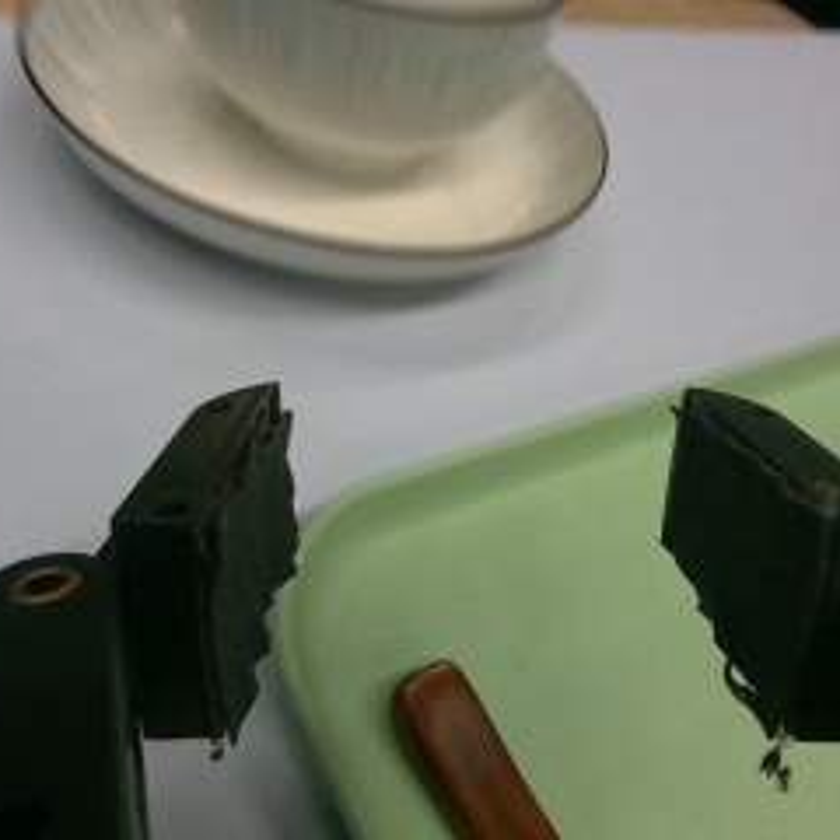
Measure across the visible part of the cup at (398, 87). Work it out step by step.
Real span ≈ 8.8 cm
Edge pixels: (218, 87), (530, 87)
Span in the image = 530 - 218 = 312 px
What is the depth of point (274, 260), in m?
0.192
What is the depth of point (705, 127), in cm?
35.8
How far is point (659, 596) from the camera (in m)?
0.174
